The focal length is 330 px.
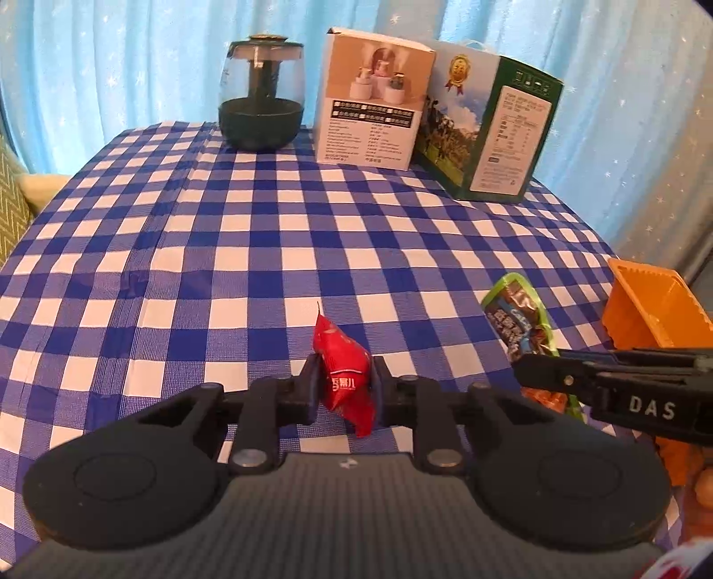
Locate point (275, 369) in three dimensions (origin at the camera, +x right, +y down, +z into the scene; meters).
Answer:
(-0.047, 0.057, 0.209)

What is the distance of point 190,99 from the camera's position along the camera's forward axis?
655 mm

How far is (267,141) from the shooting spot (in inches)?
16.93

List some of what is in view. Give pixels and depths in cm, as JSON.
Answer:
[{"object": "red packet", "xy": [345, 377], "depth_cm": 13.1}]

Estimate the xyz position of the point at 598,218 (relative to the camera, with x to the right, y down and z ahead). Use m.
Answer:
(0.743, -0.187, 0.767)

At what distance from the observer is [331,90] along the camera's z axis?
37.5 cm

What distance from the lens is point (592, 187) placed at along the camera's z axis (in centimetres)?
71.5

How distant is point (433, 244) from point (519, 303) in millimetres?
158

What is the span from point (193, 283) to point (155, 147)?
12.84 inches

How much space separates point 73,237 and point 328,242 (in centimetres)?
26.9

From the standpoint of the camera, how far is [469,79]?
34.7cm

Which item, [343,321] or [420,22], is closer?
[343,321]

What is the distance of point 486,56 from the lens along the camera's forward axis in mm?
306

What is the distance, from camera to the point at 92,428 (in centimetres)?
14.7

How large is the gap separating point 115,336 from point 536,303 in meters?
0.29

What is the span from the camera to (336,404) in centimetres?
12.5

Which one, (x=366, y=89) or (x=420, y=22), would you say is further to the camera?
(x=420, y=22)

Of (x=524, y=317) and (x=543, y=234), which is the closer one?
(x=524, y=317)
